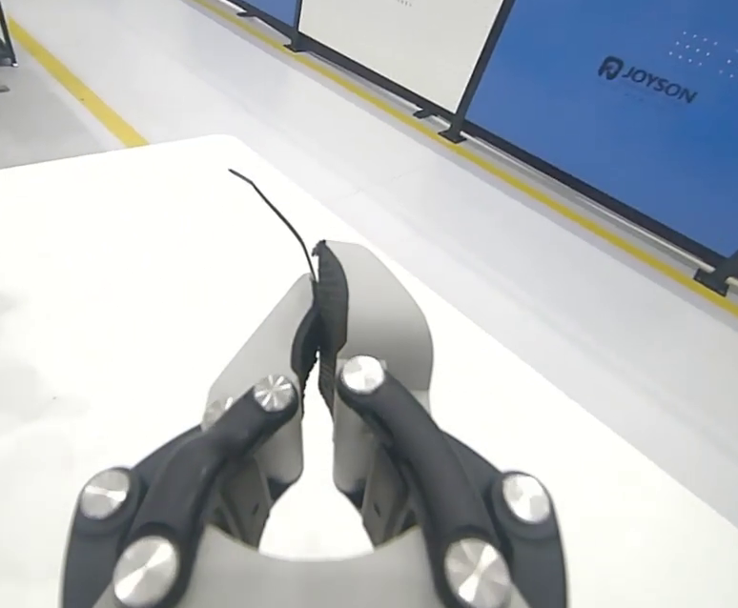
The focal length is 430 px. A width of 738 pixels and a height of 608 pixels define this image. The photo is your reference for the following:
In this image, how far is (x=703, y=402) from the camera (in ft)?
4.464

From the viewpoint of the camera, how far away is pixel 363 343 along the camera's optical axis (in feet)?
0.323

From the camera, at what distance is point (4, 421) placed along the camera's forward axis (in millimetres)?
309

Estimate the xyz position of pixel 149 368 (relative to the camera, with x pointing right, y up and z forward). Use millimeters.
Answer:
(-194, -55, 366)

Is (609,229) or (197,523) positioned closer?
(197,523)

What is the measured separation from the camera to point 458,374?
0.448 m

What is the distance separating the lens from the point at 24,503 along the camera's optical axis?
0.930ft

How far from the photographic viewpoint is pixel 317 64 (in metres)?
2.405

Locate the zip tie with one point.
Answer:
(278,214)

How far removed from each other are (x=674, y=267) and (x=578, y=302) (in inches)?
23.78

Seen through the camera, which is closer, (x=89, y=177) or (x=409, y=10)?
(x=89, y=177)

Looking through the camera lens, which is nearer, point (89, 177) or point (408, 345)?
point (408, 345)

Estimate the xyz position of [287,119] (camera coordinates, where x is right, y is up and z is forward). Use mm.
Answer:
(-393, 885, 1933)

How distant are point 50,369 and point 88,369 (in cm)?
2.8

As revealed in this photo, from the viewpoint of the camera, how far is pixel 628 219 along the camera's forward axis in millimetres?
1992

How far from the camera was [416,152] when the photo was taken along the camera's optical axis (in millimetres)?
1989

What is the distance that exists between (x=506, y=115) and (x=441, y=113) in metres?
0.375

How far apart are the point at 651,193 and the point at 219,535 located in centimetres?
225.4
